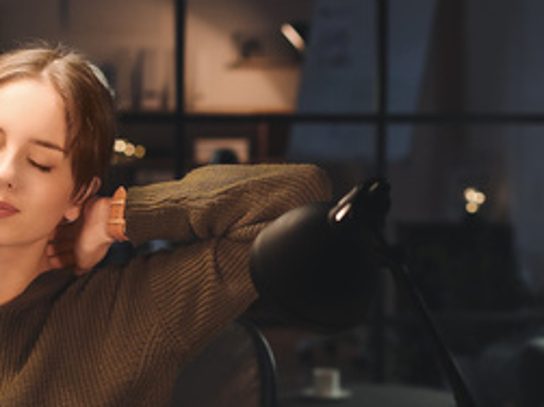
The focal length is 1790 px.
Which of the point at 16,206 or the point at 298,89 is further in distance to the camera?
the point at 298,89

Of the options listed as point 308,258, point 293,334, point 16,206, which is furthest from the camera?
point 293,334

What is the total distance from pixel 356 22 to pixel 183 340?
3.25m

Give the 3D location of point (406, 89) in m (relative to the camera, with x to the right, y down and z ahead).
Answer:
(0.40, -0.34, 5.32)

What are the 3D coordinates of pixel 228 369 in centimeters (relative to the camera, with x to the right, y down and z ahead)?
(-6, 21, 231)

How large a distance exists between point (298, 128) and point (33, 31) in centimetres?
81

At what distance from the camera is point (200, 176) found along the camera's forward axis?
221 cm

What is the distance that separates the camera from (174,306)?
2120 mm

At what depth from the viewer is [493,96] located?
5357 mm

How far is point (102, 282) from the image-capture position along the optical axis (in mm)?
2164

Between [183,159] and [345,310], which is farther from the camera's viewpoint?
[183,159]

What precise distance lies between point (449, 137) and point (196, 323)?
331cm

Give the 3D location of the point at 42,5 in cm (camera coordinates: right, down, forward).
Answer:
(-65, -56, 518)

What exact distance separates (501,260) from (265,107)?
847 millimetres

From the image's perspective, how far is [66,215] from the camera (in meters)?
2.18

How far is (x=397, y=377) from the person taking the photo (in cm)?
534

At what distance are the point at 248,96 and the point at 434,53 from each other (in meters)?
0.57

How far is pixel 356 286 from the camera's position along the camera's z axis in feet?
5.08

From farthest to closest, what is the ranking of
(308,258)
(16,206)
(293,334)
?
(293,334)
(16,206)
(308,258)

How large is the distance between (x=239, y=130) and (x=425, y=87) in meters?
0.57

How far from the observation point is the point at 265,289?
153cm

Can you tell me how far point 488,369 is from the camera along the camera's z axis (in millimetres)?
5300

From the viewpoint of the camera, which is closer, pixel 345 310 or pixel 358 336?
pixel 345 310
